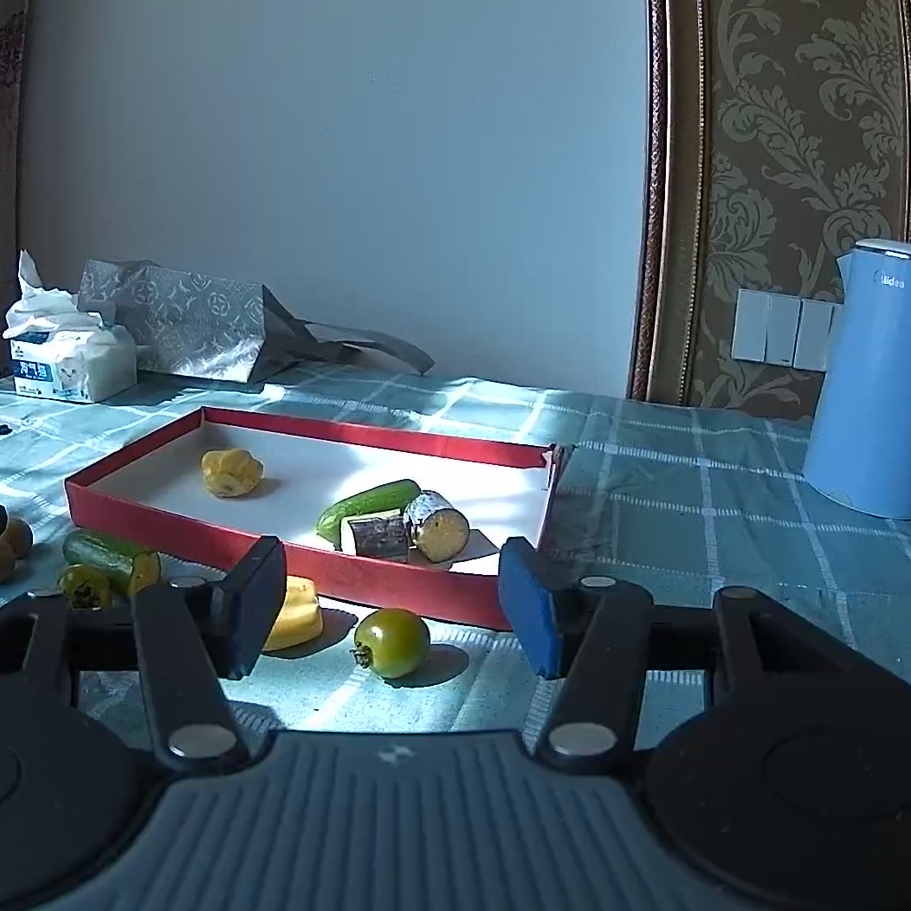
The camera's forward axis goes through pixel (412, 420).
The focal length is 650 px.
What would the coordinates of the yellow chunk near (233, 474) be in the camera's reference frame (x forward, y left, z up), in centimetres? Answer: [45.8, 11.6, -5.7]
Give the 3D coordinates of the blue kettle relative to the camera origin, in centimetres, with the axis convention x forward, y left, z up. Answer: [42.6, -41.2, -3.6]
